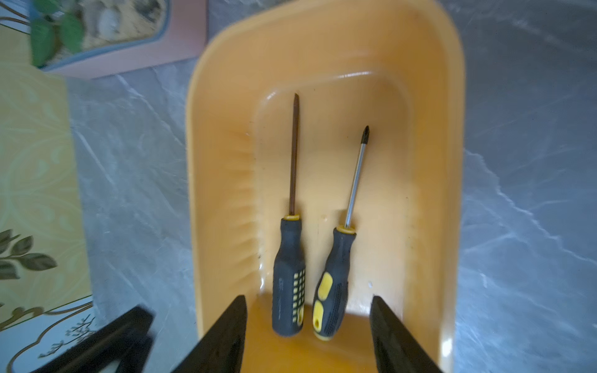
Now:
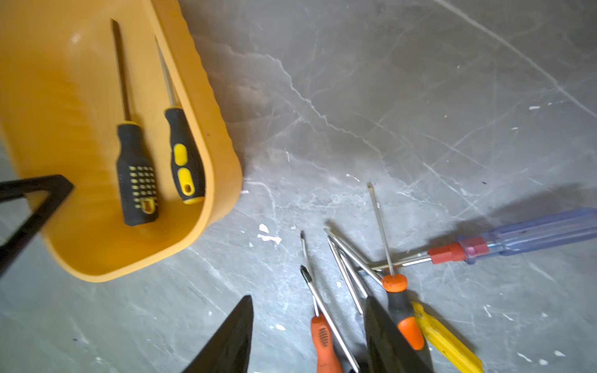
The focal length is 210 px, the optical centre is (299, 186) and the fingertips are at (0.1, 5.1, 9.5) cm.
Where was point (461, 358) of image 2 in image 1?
out of view
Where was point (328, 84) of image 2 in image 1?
[567, 193]
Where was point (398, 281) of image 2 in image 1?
out of view
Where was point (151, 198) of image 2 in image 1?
[302, 307]
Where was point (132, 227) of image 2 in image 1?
[280, 337]
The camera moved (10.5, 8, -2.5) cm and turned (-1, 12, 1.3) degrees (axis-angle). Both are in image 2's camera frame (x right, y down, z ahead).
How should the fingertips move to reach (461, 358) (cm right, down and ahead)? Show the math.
Match in image 1: out of view, so can't triangulate
Depth by eye ≈ 16.3 cm
Right of the camera ≈ 12.6 cm
Down from the camera ≈ 12.5 cm
Offset = (right, down, depth) - fingertips = (12.6, 12.5, 16.3) - (0.1, 5.1, 9.5) = (12.5, 7.4, 6.8) cm
Between the fingers? no
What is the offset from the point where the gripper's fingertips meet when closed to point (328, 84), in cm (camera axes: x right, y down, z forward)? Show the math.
Match in image 1: (567, 193)
Lens distortion: small
With the camera's turn undone = (567, 193) rotated by (1, -12, -1.3) degrees = (475, 184)
Shift in x = 475 - 328 = 147 px
Pixels from centre = 475 - 299 = 176 px
Depth = (focal length * move right - pixels from centre * move ahead) / shift = (210 * 10.5 - 176 * (-2.5)) / 147 = (2205 - (-440)) / 147 = 2645 / 147 = 18.0 cm
Right of the camera ≈ 2.5 cm
Down from the camera ≈ -8.2 cm
Offset = (right, down, depth) - fingertips = (2.5, -8.2, 18.0) - (0.1, 5.1, 9.5) = (2.4, -13.3, 8.5) cm
Between the fingers? no
